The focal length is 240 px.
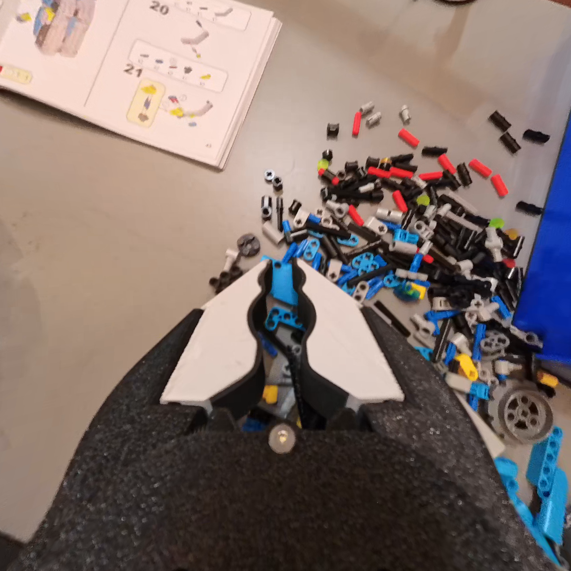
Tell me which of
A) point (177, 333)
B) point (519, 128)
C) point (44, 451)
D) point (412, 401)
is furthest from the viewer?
point (519, 128)

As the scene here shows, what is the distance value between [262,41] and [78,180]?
170mm

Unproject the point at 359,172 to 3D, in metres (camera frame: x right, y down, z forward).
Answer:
(0.052, -0.079, 0.167)

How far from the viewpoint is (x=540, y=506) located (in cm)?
15.2

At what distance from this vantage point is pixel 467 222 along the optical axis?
167 millimetres

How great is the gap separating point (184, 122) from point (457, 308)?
0.23m

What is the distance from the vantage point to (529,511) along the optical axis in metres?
0.15

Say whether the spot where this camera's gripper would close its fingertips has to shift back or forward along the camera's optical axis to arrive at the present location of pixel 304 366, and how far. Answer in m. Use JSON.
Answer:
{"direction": "back", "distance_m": 0.080}

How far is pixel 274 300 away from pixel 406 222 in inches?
4.16

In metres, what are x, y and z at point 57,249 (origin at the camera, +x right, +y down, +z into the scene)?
(-0.159, -0.025, 0.167)

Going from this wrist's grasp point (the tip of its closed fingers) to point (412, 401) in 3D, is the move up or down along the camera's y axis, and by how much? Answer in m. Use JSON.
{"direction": "down", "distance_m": 0.045}

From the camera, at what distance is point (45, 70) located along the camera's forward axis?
165mm

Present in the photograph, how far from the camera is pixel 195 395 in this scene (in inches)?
2.52

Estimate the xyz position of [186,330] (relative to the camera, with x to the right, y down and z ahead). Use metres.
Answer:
(-0.035, 0.016, 0.085)

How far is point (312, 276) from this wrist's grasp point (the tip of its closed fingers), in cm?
4.2

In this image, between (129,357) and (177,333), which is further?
(129,357)

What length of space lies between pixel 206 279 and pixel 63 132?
5.97 inches

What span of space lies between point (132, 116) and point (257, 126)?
0.293 feet

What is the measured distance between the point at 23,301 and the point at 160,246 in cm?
9.8

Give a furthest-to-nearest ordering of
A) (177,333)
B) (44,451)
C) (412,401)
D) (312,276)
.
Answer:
(44,451) > (312,276) > (177,333) > (412,401)

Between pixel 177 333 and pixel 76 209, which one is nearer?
pixel 177 333

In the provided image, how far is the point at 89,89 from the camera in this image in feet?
0.55

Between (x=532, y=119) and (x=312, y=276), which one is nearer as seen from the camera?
(x=312, y=276)

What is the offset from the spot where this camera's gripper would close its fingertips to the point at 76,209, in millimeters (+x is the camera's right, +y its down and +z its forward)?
(-147, -39, 17)

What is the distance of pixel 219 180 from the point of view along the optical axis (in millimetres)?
173

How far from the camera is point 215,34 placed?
0.18 meters

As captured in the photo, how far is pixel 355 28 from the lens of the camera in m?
0.18
